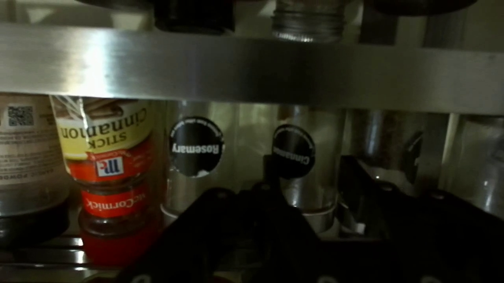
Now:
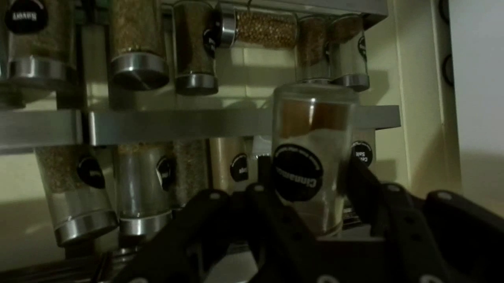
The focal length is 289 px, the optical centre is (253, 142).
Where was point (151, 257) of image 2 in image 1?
on the gripper
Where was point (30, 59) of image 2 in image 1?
out of view
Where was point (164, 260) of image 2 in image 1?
on the gripper
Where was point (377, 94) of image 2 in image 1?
out of view
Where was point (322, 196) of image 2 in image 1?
moved
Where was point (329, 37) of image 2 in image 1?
out of view
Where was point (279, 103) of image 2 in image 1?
moved
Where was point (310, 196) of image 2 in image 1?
moved
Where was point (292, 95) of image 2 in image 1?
moved
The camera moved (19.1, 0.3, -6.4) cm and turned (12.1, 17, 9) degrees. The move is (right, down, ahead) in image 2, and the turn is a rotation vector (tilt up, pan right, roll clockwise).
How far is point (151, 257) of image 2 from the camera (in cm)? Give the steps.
In image 1: it moves with the camera, so can't triangulate
Depth by eye ≈ 8.6 cm
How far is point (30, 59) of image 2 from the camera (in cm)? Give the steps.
In image 1: out of view, so can't triangulate
Depth by eye ≈ 21.3 cm
